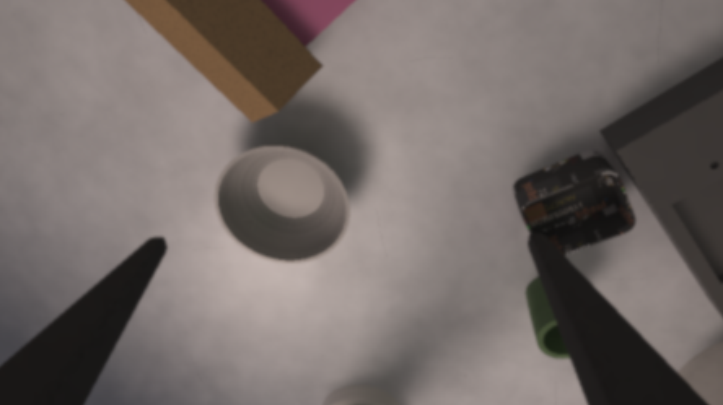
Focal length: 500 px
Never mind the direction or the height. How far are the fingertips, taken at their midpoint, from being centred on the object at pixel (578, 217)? 7.5in
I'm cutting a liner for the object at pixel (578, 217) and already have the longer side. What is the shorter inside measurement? 2.2in
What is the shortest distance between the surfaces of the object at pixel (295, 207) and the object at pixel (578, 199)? 5.1in
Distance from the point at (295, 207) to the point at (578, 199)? 9.3in
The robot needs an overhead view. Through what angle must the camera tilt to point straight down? 32 deg
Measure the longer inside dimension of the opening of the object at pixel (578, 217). 2.8in
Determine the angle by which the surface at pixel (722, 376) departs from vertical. 13 deg
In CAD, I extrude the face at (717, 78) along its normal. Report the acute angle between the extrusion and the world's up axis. 90 deg
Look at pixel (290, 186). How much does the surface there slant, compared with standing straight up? 90 deg
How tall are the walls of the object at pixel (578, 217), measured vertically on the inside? 1.4in
